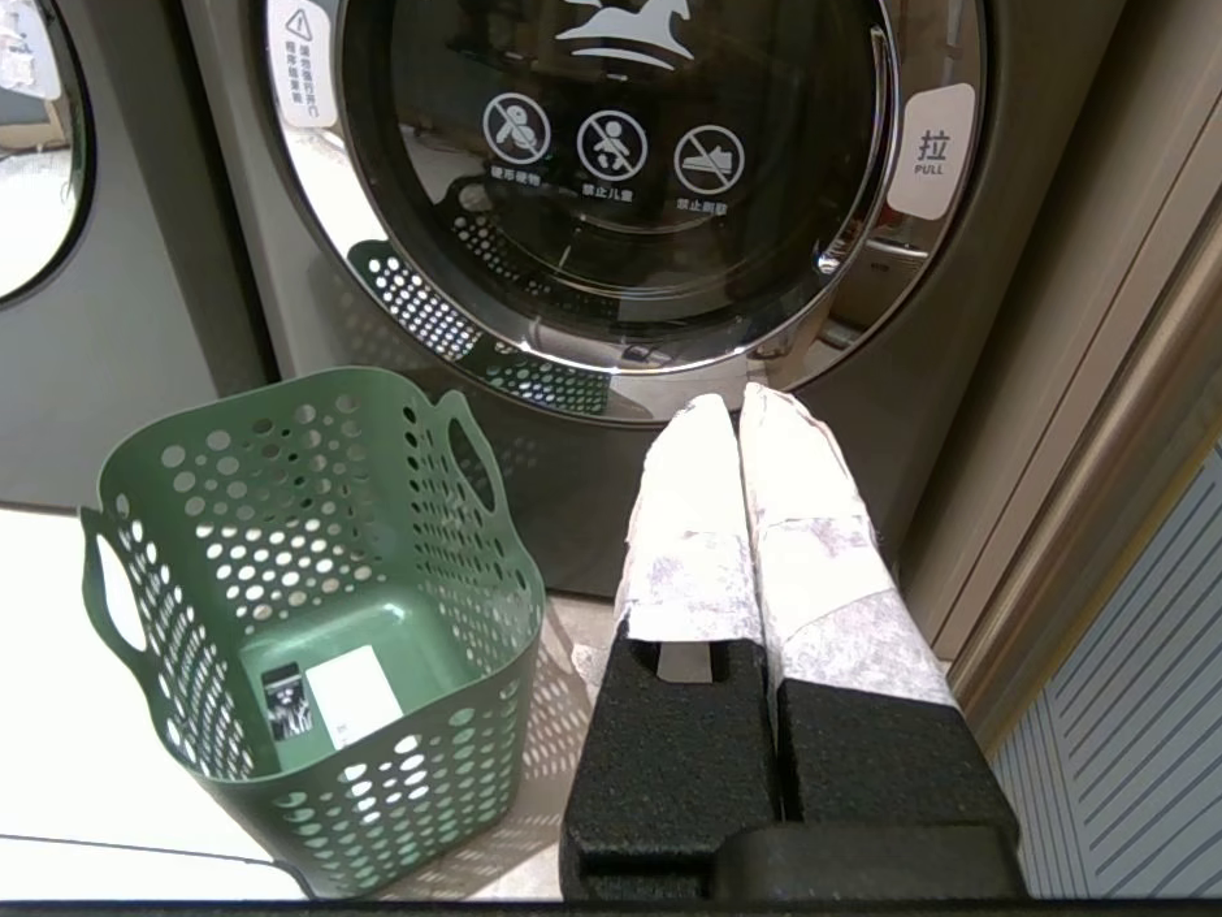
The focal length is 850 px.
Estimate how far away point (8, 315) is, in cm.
83.6
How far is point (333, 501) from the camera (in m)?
0.890
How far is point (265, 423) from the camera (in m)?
0.823
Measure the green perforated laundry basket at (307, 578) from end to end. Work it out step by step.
True size ≈ 44.9 cm
Edges: (238, 394), (417, 866)
Size in the image = √((417 − 238)² + (866 − 394)²) = 505 px
